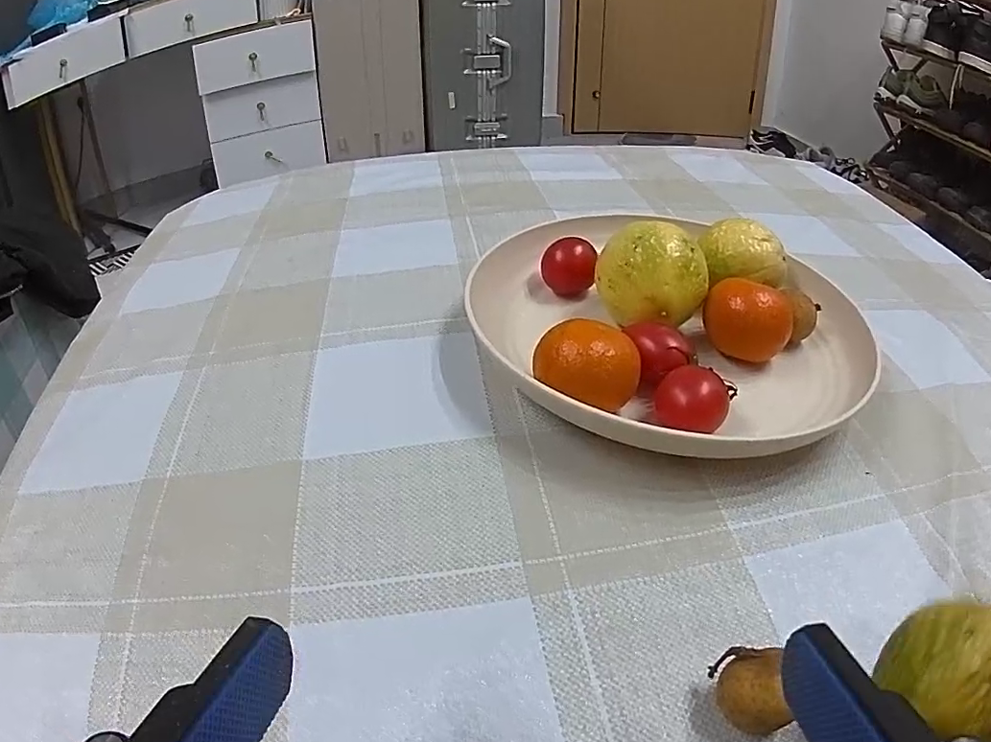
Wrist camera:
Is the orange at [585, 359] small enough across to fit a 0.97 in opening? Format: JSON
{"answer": false}

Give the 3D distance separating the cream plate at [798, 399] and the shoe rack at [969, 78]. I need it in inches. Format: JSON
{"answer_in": 84.2}

